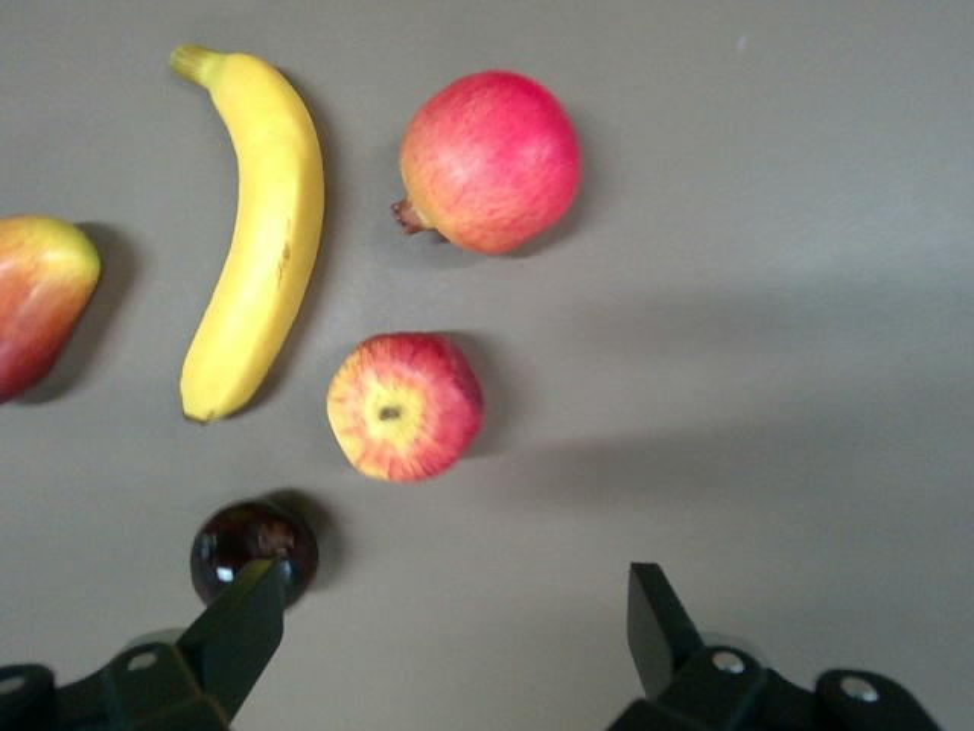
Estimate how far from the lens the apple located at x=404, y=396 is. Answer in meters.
0.251 meters.
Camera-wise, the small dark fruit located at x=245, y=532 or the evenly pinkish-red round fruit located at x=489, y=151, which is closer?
The evenly pinkish-red round fruit.
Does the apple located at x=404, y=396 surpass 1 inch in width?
Yes.
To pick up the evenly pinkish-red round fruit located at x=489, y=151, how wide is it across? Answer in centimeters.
7.6 centimeters.
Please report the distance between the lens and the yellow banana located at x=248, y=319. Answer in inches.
11.1 inches.
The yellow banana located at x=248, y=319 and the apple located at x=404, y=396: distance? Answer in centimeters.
9.2 centimeters.
